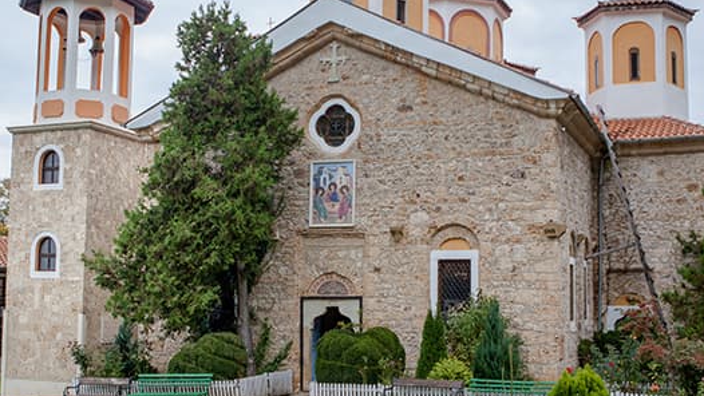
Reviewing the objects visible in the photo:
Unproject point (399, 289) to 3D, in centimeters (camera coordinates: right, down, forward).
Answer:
(99, 191, 1662)

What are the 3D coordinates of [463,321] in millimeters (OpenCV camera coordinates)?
(2175, 2409, 15459)

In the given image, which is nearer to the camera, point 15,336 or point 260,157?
point 260,157

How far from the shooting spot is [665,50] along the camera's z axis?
23013 millimetres

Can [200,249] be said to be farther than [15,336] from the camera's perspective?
No

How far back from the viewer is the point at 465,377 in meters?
14.7

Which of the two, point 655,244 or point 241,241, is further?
point 655,244

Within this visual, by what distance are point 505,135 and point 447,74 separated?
179 centimetres

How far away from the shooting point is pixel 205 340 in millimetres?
15943

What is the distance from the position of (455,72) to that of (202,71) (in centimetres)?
527

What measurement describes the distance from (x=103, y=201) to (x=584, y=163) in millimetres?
11847

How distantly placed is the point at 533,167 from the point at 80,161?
1065 centimetres

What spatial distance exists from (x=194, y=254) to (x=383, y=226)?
13.1 ft

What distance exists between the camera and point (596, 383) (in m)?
8.18

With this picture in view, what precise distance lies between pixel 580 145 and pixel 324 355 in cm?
823

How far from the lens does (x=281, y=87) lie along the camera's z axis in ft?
59.9

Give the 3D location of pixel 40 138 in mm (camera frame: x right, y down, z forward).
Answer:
(-7589, -1448, 19683)

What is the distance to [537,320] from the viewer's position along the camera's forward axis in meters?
15.4

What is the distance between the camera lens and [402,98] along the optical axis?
17198 mm

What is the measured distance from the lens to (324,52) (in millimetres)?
17963

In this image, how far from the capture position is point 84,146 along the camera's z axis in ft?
63.5
